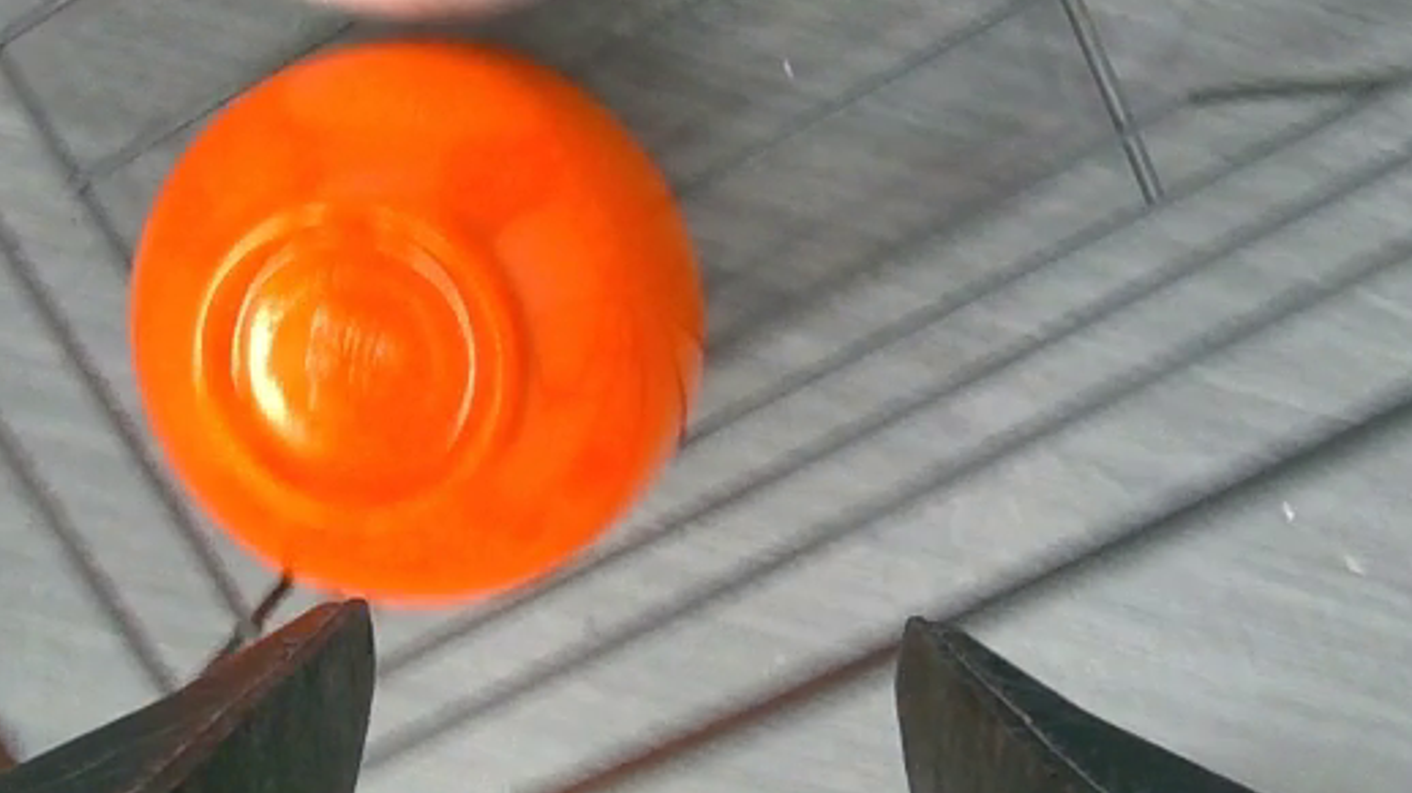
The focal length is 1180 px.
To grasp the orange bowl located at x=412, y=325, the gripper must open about 95 mm.
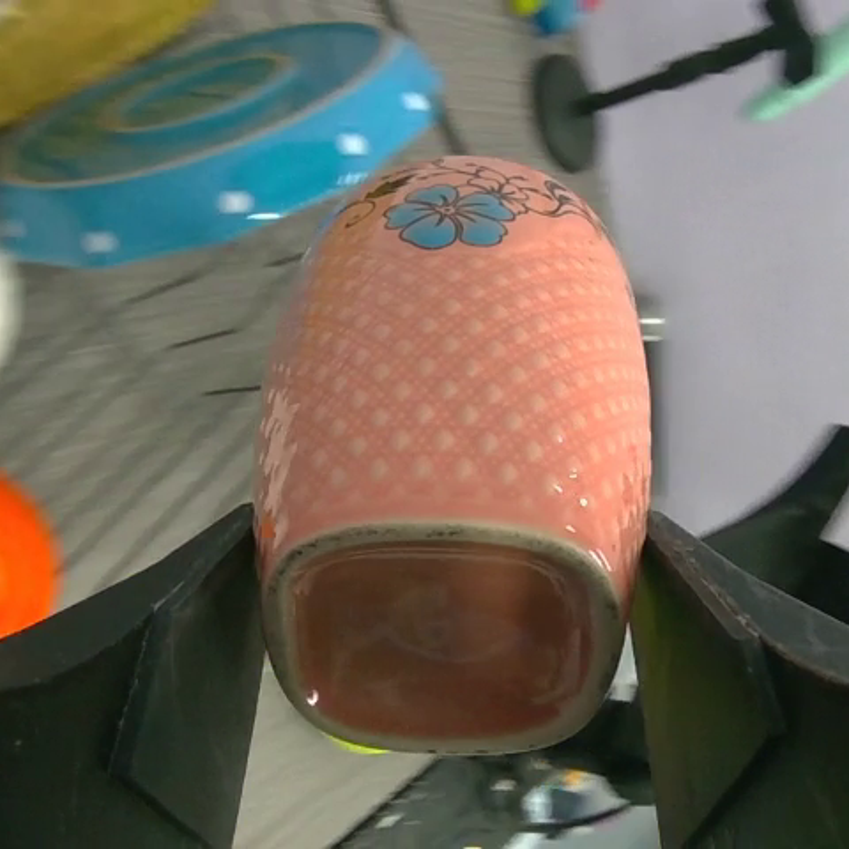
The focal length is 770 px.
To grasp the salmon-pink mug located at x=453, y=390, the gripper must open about 61 mm.
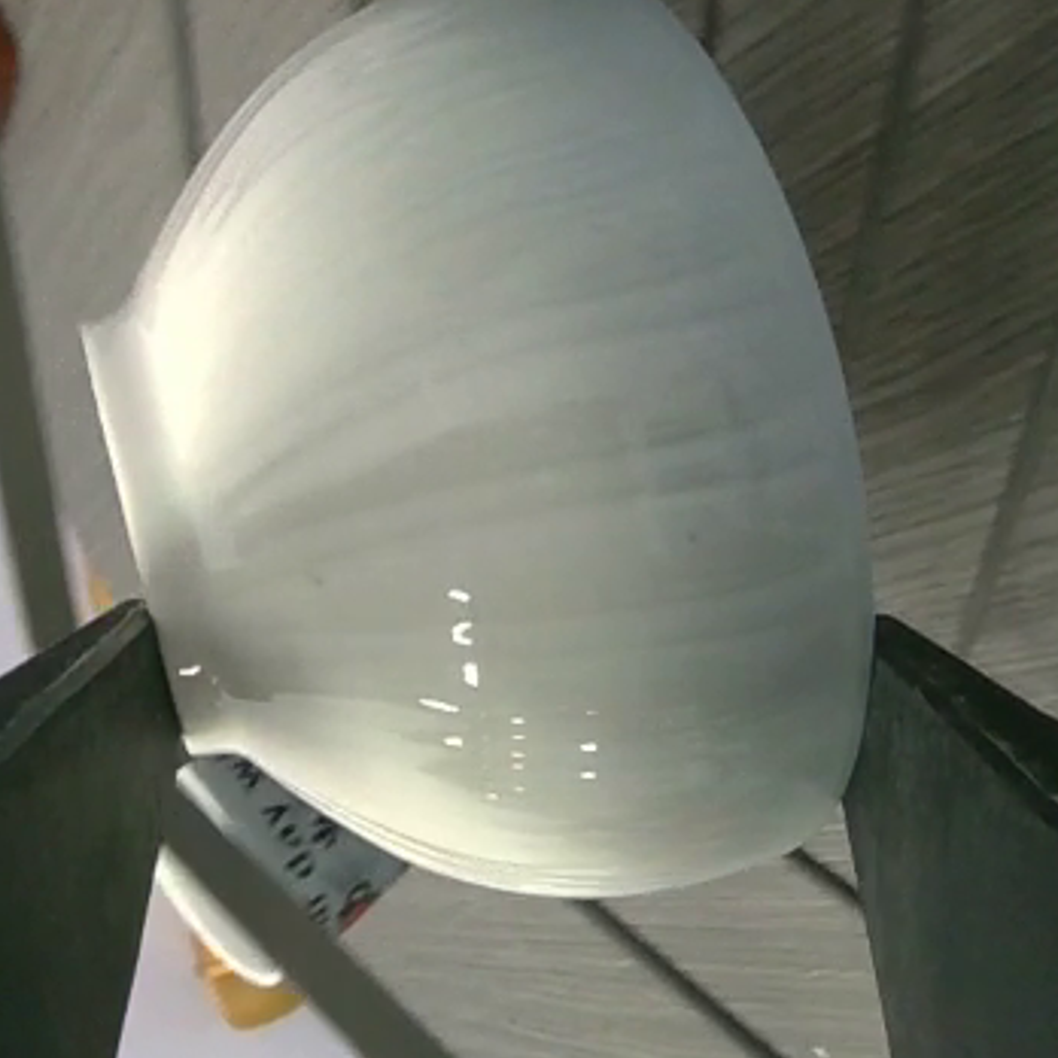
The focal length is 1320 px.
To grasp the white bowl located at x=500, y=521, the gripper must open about 71 mm.
